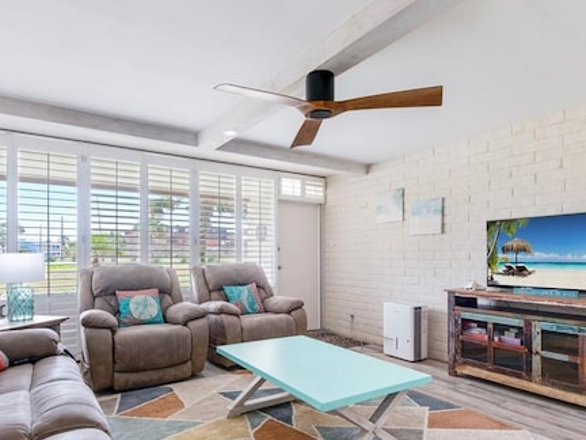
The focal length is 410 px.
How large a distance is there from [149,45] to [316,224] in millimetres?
3999

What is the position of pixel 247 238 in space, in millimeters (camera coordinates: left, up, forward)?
(600, -248, 5291)

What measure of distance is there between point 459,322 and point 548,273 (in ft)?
2.70

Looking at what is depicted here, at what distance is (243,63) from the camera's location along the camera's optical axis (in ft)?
8.98

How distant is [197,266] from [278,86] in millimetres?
2427

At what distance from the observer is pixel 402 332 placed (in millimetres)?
4371

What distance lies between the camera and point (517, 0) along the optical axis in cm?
210

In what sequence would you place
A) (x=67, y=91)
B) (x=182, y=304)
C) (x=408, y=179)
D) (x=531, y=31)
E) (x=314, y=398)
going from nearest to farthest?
(x=314, y=398)
(x=531, y=31)
(x=67, y=91)
(x=182, y=304)
(x=408, y=179)

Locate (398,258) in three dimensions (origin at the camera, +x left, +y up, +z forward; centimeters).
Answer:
(-125, -47, 490)

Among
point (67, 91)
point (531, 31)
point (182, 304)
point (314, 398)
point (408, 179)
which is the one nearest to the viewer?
point (314, 398)

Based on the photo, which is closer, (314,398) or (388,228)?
(314,398)

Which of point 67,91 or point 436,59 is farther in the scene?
point 67,91

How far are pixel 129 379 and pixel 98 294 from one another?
3.08ft

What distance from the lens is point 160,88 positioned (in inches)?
124

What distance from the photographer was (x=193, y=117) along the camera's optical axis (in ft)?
12.5

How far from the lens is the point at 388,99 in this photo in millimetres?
2366

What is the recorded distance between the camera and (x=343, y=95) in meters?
3.22

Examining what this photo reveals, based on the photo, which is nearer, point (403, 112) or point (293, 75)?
point (293, 75)

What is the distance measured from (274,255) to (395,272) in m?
1.59

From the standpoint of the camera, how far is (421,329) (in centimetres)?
437

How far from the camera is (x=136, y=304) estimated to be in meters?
3.64

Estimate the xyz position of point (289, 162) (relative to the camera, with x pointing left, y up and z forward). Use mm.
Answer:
(49, 683, 4958)

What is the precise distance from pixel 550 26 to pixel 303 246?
411 cm
